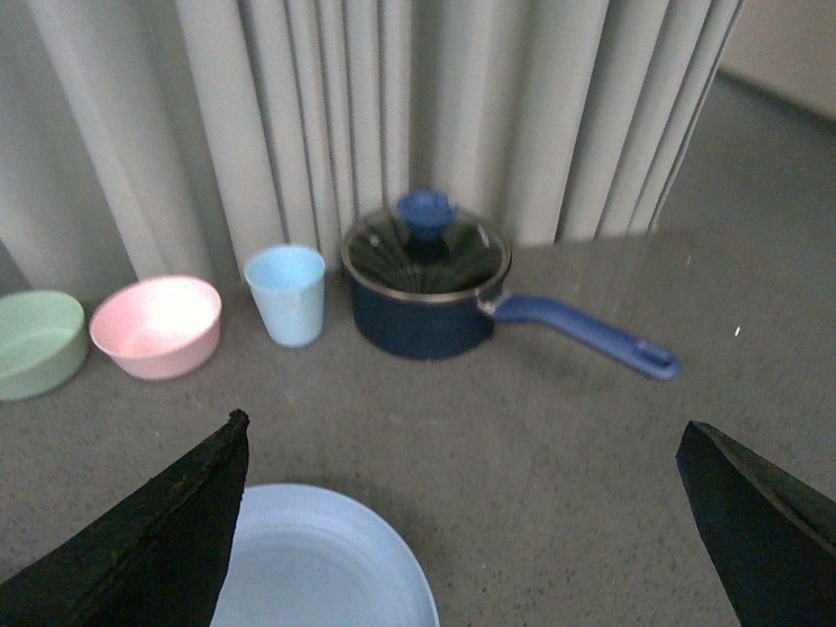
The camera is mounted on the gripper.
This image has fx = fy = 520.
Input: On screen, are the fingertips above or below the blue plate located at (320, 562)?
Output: above
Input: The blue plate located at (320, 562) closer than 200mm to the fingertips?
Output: nope
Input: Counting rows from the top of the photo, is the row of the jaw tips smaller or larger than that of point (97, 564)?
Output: smaller
